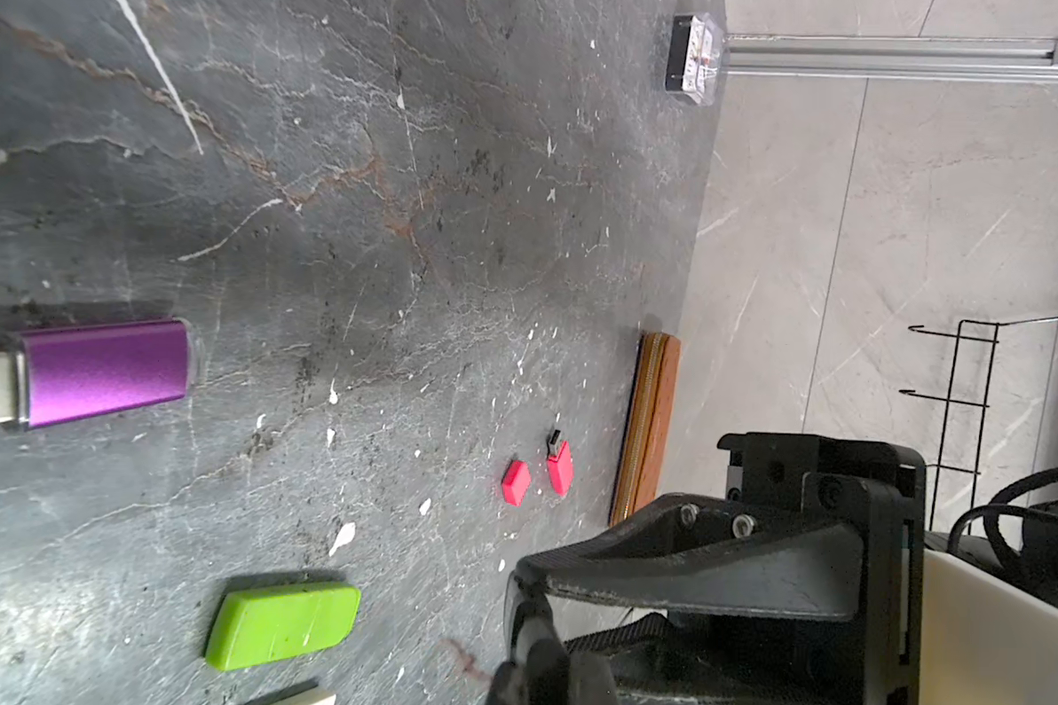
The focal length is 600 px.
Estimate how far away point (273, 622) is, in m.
0.174
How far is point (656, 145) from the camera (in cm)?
51.9
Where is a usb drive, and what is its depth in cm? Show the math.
Location: (70, 372)
Opposite edges: (46, 329), (56, 422)
Size in pixels = sqrt((56 - 46)^2 + (422 - 329)^2) = 94 px
Actual size ≈ 1.6 cm
Distance = focal length * actual size / size in pixels = 600 * 1.6 / 94 = 10.2 cm
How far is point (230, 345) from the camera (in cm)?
15.4
